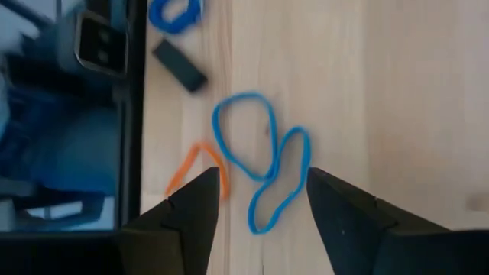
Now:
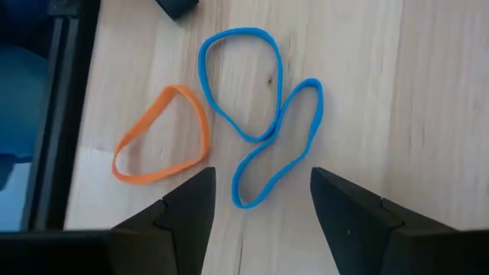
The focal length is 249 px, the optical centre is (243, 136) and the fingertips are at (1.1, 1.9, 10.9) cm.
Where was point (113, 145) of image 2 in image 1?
[164, 189]
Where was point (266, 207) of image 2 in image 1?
[277, 233]
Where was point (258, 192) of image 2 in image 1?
[268, 218]
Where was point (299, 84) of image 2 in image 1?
[289, 131]
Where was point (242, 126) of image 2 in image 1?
[250, 169]
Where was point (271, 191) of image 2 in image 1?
[278, 217]
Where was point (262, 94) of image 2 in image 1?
[262, 141]
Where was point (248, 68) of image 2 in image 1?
[250, 122]
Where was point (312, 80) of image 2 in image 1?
[298, 127]
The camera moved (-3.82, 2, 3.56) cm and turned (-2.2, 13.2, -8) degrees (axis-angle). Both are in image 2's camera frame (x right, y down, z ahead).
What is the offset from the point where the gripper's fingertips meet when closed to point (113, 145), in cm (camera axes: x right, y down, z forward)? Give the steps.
In image 1: (164, 189)
Lens distortion: small
Without the rotation = (164, 189) rotated by (2.2, -13.2, 8) degrees = (89, 167)
Shift in x = 89 - 113 = -24 px
Pixels from centre = 89 - 243 = -154 px
Depth = (focal length * move right - pixels from centre * move ahead) / shift = (249 * (-3.82) - (-154) * 3.56) / (-24) = (-951.18 - (-548.24)) / (-24) = -402.94 / (-24) = 16.8 cm
Right of the camera = (x - centre x) * depth / focal length = (113 - 243) * 16.8 / 249 = -8.8 cm
Down from the camera = (y - centre y) * depth / focal length = (145 - 136) * 16.8 / 249 = 0.6 cm
From the fingertips = (right, down, depth) - fingertips = (-8.8, 0.6, 16.8) - (1.1, 1.9, 10.9) = (-9.9, -1.3, 5.9) cm
Between the fingers? no
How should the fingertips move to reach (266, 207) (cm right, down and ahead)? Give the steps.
In image 1: (277, 233)
Lens distortion: small
Without the rotation = (277, 233) rotated by (2.2, -13.2, 8) degrees = (206, 222)
Shift in x = 206 - 266 = -60 px
Pixels from centre = 206 - 243 = -37 px
Depth = (focal length * move right - pixels from centre * move ahead) / shift = (249 * (-3.82) - (-37) * 3.56) / (-60) = (-951.18 - (-131.72)) / (-60) = -819.46 / (-60) = 13.7 cm
Right of the camera = (x - centre x) * depth / focal length = (266 - 243) * 13.7 / 249 = 1.3 cm
Down from the camera = (y - centre y) * depth / focal length = (207 - 136) * 13.7 / 249 = 3.9 cm
From the fingertips = (right, down, depth) - fingertips = (1.3, 3.9, 13.7) - (1.1, 1.9, 10.9) = (0.2, 2.0, 2.8) cm
Between the fingers? no
